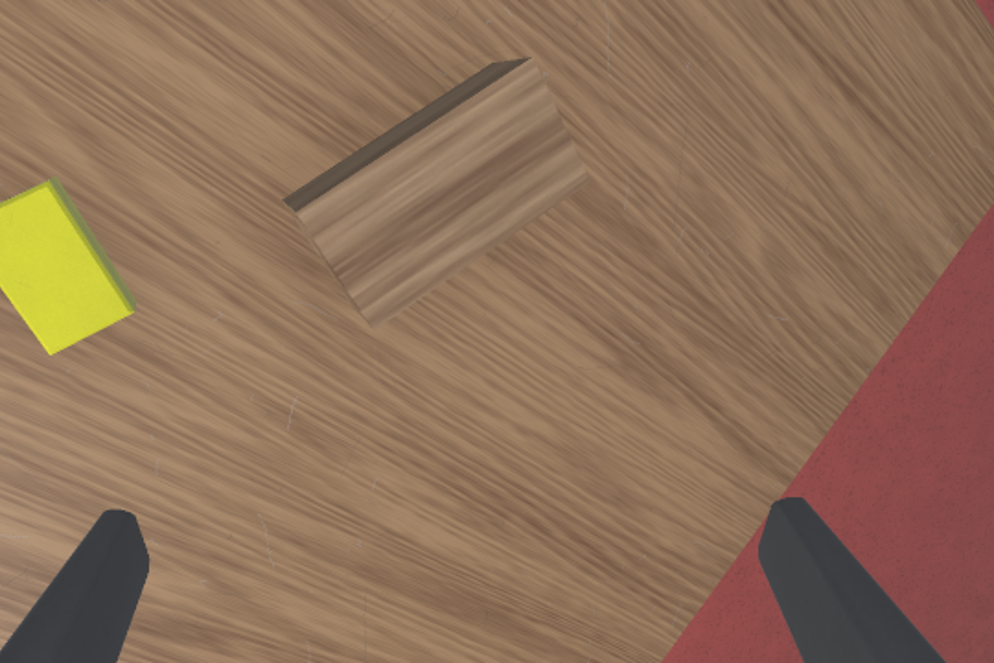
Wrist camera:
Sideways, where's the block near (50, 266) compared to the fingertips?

left: 11.3cm

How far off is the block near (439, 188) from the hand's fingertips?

around 13.2cm

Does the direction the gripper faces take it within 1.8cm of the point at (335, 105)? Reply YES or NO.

NO

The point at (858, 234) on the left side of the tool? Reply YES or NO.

NO

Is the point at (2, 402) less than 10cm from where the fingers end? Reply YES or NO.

NO

